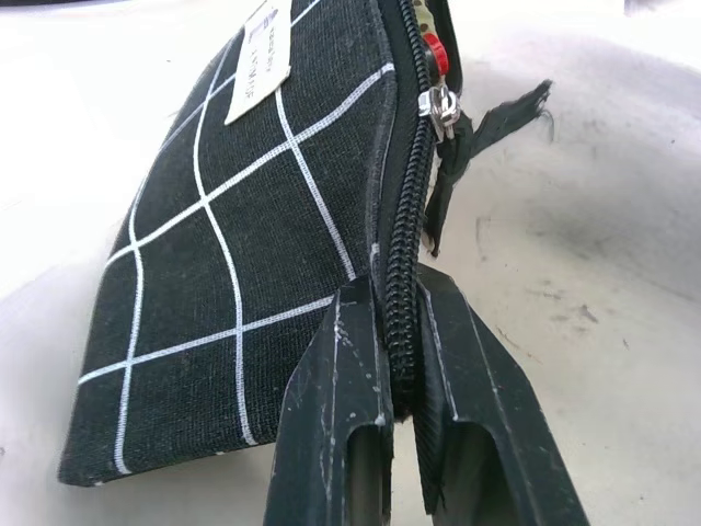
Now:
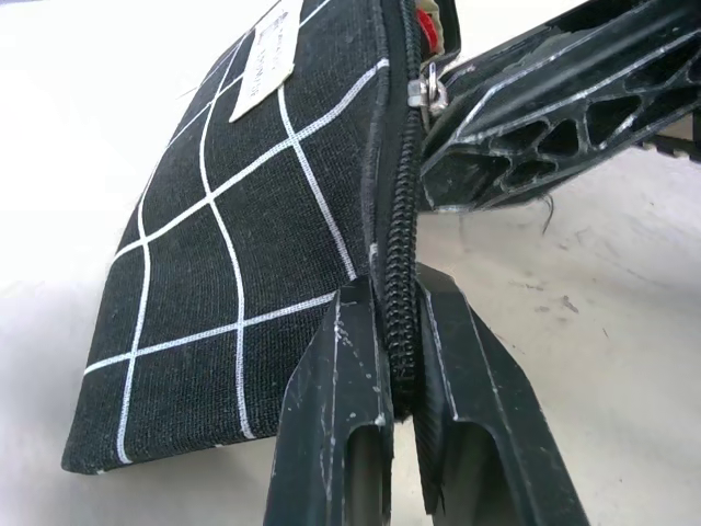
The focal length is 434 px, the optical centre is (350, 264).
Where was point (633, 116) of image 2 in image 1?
moved
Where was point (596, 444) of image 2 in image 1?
[614, 457]
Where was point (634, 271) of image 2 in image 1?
[656, 281]
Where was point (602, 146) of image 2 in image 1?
moved
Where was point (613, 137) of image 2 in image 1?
moved
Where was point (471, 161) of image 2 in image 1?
moved
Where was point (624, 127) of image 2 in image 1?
moved
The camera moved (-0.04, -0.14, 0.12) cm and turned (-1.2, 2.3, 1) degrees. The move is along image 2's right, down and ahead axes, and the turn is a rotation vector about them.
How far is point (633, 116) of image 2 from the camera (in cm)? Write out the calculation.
In image 1: it moved, so can't triangulate
Depth by eye: about 8.4 cm
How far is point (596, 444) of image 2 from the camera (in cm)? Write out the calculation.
In image 1: (614, 457)
Lens distortion: small
With the camera's turn undone = (614, 457) rotated by (1.2, -2.3, -1) degrees = (592, 438)
Disparity in y = 438 - 444 = -6 px, too small to triangulate
Depth by eye: about 13.5 cm
